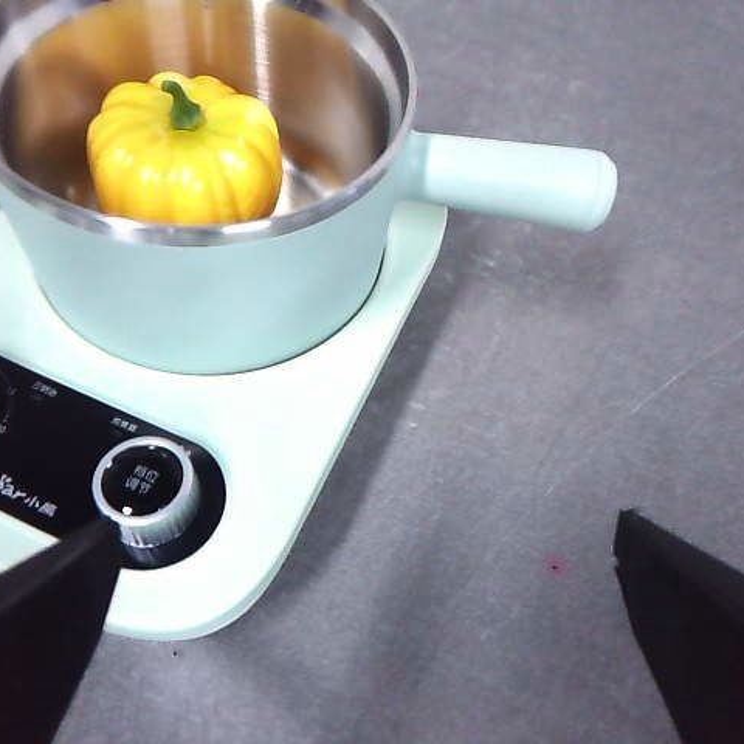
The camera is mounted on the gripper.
(1) how far do I still have to push forward to be even with the yellow pumpkin
Answer in centimeters.
Solution: 18.1
(2) Tell me the up/down offset of the yellow pumpkin relative to the end effector's line of sight in the wrist image. Answer in centimeters. Count down as positive.
Solution: -5.3
(3) What lateral offset separates the yellow pumpkin from the gripper's fingertips, in centimeters? Count left as positive.
Solution: 7.2
